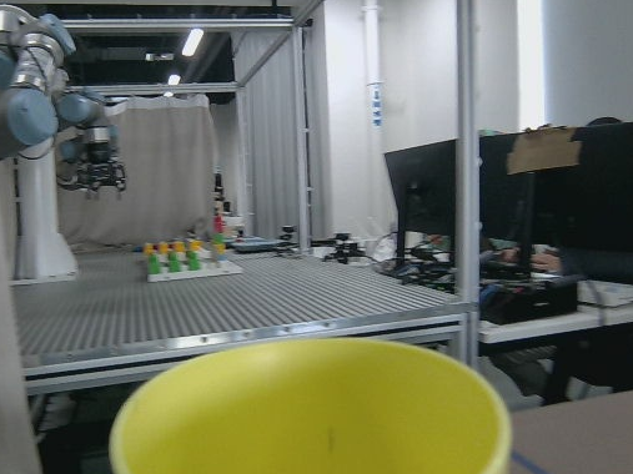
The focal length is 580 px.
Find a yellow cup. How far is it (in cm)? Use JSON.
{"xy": [355, 440], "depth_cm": 13.2}
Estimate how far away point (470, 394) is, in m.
0.107
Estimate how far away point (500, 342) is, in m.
1.230
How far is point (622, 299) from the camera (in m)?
1.364
